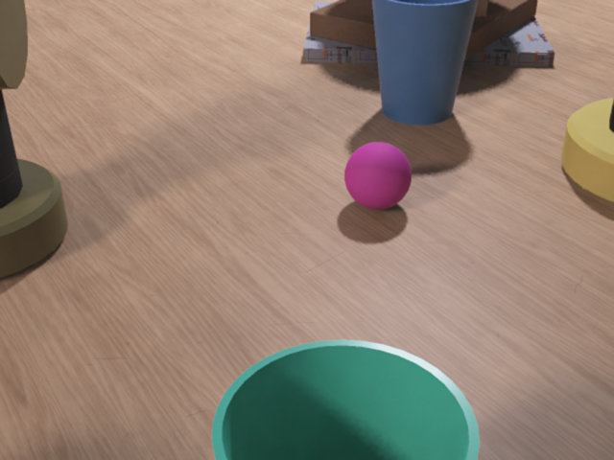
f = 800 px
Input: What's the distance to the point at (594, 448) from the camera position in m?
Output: 0.367 m.
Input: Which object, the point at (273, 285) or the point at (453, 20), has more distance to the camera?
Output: The point at (453, 20).
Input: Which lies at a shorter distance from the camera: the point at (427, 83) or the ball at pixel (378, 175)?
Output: The ball at pixel (378, 175).
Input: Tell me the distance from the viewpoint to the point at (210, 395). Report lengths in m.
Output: 0.399 m.
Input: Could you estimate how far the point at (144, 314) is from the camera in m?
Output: 0.455 m.
